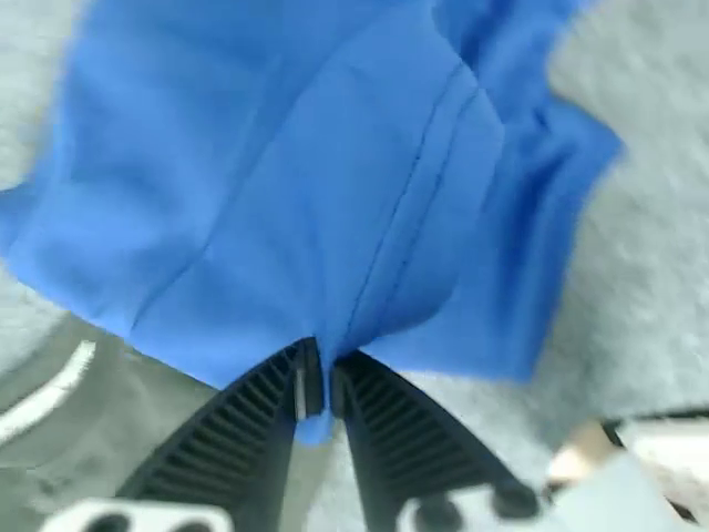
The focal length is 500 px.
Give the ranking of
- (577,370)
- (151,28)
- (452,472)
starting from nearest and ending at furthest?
1. (452,472)
2. (151,28)
3. (577,370)

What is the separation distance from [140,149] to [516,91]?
0.452 feet

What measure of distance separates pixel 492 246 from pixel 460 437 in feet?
0.384

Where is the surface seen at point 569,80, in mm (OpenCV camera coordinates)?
(82, -71, 190)

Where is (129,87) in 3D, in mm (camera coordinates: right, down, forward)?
(-80, -65, 181)

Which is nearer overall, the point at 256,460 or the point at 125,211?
the point at 256,460

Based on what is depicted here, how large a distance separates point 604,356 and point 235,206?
17.5 centimetres

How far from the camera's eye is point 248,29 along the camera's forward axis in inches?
6.99

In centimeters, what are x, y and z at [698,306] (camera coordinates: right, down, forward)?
(14.9, 1.7, 21.6)

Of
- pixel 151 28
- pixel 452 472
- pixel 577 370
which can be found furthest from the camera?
pixel 577 370

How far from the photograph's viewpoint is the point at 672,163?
19.7cm

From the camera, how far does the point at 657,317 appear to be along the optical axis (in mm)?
219

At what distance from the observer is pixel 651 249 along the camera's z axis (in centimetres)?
20.9

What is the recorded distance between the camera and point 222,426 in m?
0.097

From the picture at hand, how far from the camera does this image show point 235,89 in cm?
18.1

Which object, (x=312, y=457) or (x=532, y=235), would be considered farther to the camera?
(x=312, y=457)

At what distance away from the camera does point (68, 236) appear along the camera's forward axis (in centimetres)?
18.7

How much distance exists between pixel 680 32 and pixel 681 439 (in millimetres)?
165

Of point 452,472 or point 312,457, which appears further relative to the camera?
point 312,457

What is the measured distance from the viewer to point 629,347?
0.737 ft

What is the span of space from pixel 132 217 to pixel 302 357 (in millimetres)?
101

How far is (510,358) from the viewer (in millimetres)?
202

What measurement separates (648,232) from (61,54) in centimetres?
25.1
